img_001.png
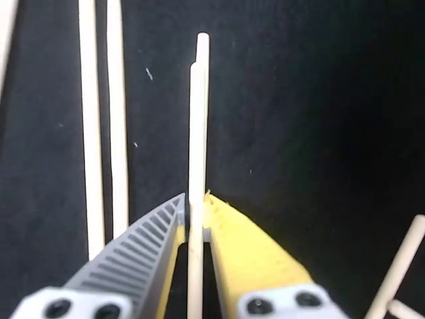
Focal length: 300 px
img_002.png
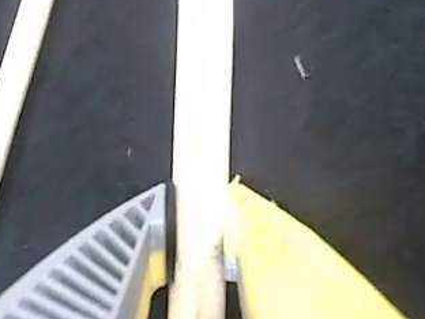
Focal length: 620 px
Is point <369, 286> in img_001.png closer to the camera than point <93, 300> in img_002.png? No.
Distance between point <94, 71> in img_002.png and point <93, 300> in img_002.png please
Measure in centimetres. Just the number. 7.0
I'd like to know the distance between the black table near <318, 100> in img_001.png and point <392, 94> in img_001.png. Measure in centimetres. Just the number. 3.2
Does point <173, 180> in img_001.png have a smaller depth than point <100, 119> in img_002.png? Yes.
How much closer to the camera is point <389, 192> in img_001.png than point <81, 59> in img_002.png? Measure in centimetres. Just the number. 2.1
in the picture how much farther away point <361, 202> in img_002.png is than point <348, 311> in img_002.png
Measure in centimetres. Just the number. 5.0
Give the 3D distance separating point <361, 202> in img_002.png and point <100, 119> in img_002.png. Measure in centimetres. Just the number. 6.6
